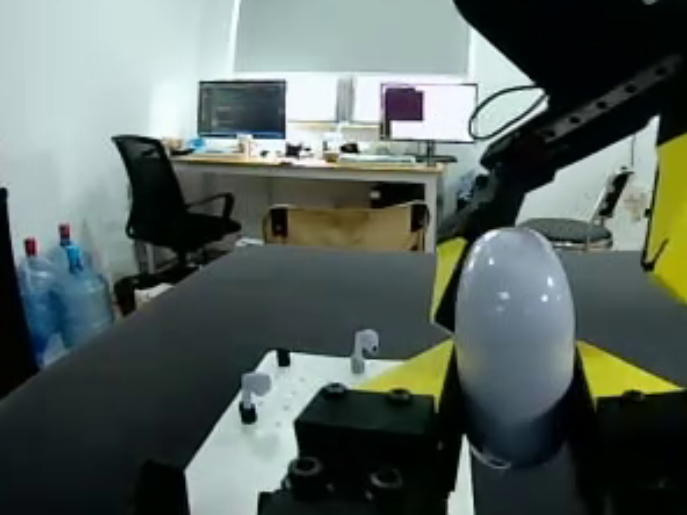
In this photo, of the surface at 620,112 and the surface at 270,161, the more distant one is the surface at 270,161.
Between the surface at 509,84 and the surface at 214,61, the one more in the foreground is the surface at 509,84.
From the lens, the surface at 593,202 is about 2.61 meters away.
The distance between the lens and the surface at 634,351 is 0.36 meters.
The camera is separated from the surface at 307,332 by 0.46 meters.
The distance of the surface at 509,84 from the surface at 307,332 is about 2.57 meters.
